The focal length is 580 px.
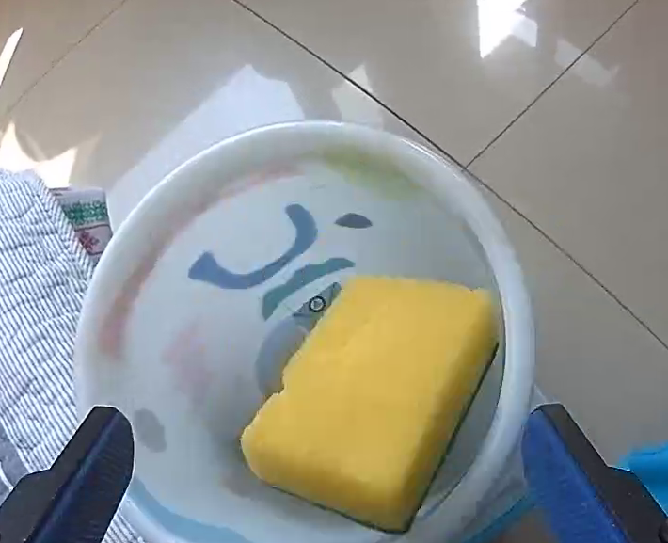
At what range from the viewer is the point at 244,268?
32.2 centimetres

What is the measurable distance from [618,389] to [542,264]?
13.4 centimetres

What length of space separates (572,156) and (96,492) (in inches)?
21.40

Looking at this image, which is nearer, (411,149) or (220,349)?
(411,149)

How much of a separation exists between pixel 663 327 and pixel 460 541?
0.914 feet

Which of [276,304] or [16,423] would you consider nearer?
[16,423]

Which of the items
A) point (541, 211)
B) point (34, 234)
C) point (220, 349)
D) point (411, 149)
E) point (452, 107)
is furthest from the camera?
point (452, 107)

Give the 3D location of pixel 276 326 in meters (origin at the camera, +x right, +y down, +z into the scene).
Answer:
(-0.035, 0.033, 0.349)

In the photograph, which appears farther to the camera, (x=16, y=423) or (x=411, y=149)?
(x=16, y=423)

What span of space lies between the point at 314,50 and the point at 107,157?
0.959ft

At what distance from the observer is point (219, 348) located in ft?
1.014

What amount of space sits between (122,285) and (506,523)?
27.5cm

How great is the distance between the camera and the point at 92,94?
2.419 ft

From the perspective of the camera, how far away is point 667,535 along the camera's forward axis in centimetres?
7.0

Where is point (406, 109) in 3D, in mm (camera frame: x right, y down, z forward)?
(78, -172, 598)

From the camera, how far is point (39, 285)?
1.040ft

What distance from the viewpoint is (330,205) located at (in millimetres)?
293

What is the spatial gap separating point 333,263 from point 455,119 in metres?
0.307

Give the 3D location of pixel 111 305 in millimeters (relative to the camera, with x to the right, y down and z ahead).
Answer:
(-99, 15, 246)

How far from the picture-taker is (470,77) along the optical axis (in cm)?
59.2

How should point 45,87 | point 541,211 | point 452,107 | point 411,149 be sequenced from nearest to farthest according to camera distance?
point 411,149 → point 541,211 → point 452,107 → point 45,87

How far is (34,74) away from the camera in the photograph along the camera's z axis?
31.39 inches

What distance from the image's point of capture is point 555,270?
1.652ft
